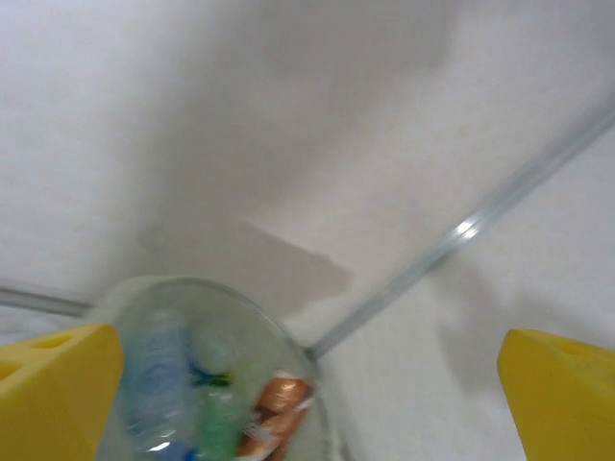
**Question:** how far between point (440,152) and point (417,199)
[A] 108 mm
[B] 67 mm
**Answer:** A

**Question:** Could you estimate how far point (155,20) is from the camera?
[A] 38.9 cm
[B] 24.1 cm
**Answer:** A

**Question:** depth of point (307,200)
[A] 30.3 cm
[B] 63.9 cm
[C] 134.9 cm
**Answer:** B

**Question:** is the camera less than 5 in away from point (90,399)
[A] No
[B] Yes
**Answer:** B

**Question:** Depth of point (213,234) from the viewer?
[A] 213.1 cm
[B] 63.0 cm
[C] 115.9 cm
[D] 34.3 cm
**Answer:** B

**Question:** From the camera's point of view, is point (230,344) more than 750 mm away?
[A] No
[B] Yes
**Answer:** A

